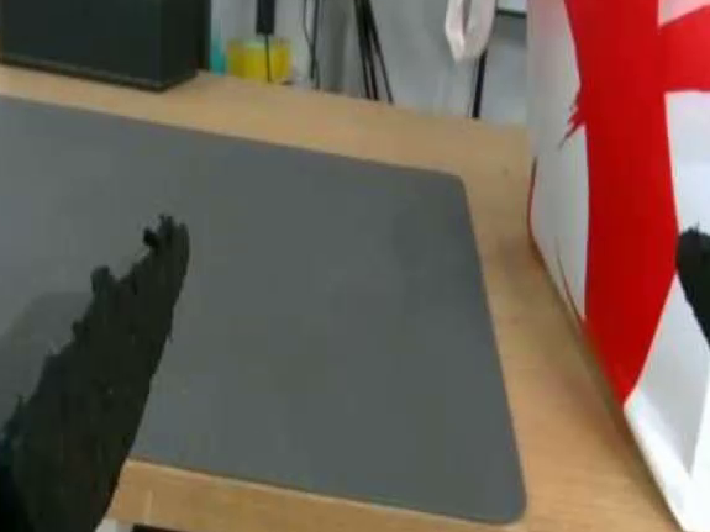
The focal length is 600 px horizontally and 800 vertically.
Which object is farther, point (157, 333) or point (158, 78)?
point (158, 78)

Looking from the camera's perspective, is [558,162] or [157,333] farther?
[558,162]

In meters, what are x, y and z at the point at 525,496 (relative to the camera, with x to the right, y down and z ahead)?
(0.076, 0.077, 0.262)

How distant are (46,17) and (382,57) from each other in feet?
7.428

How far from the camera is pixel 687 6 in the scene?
0.218m

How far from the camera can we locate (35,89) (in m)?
0.674

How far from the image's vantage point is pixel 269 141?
62.1cm

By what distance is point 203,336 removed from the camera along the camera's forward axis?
1.094 feet

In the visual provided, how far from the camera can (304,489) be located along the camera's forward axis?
0.844 ft

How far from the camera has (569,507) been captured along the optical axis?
259mm

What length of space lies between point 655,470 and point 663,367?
3.6cm

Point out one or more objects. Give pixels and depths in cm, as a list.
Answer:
- black tissue box (98, 21): 70.8 cm

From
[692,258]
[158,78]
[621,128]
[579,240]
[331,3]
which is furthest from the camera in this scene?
[331,3]

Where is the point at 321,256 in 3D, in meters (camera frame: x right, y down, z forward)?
(-0.023, -0.005, 0.428)

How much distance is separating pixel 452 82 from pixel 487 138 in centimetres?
237.0

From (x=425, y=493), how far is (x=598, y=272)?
0.120m

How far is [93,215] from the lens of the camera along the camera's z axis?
44.0 cm

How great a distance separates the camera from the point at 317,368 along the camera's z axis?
32.2cm
